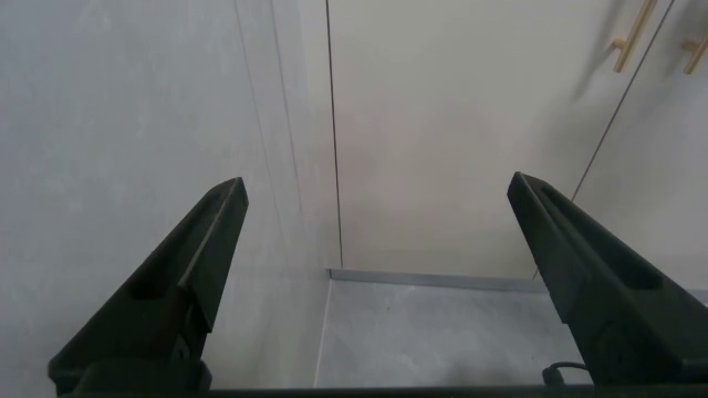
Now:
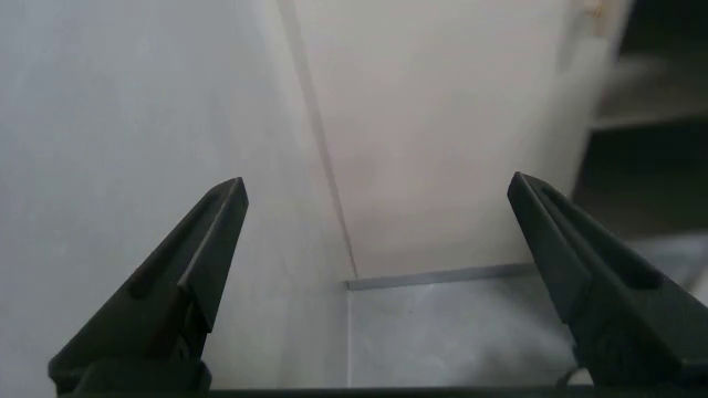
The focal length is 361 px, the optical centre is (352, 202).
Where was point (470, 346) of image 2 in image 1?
[442, 352]
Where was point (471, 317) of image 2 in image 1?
[447, 325]
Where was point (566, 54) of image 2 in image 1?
[585, 82]
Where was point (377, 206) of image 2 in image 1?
[375, 200]
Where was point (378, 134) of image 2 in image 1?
[389, 129]
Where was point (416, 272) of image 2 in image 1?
[400, 272]
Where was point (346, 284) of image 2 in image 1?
[329, 272]
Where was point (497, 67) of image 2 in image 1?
[516, 83]
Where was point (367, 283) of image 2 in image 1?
[351, 276]
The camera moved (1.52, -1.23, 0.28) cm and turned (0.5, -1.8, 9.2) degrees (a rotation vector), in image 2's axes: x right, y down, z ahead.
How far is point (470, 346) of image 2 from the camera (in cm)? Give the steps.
In image 1: (442, 352)
Lens distortion: small
Without the rotation = (442, 352) rotated by (-0.5, 1.8, -9.2) degrees = (478, 340)
Shift in x = 478 − 470 = 8 px, too small to triangulate
Estimated depth ≈ 72.0 cm
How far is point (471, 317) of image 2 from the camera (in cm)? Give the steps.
In image 1: (447, 325)
Lens distortion: small
Without the rotation = (447, 325) rotated by (-0.5, 1.8, -9.2) degrees = (478, 312)
Shift in x = 478 − 471 = 7 px, too small to triangulate
Estimated depth ≈ 75.9 cm
